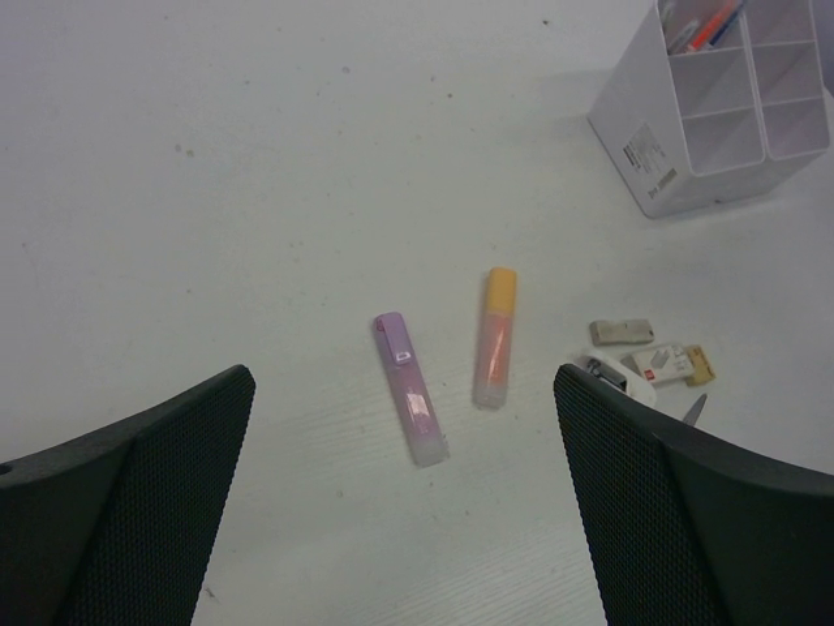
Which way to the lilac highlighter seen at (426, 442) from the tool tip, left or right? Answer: right
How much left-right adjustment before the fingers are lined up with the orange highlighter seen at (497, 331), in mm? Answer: right: 67 mm
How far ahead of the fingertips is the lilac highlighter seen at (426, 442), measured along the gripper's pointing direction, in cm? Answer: 9.7 cm
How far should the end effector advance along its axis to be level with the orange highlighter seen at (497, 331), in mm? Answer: 181 mm
